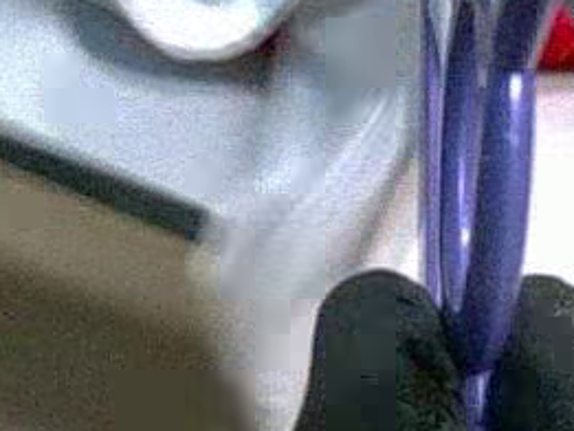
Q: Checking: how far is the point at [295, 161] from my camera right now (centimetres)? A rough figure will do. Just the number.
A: 28
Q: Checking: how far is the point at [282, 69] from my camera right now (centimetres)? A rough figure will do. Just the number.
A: 30
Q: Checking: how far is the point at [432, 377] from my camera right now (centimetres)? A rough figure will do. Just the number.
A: 7
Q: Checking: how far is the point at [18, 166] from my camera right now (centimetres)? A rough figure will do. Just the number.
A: 28
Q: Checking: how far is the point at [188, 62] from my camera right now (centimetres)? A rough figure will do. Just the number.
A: 31
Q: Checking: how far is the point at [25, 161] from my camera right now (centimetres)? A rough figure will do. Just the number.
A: 28
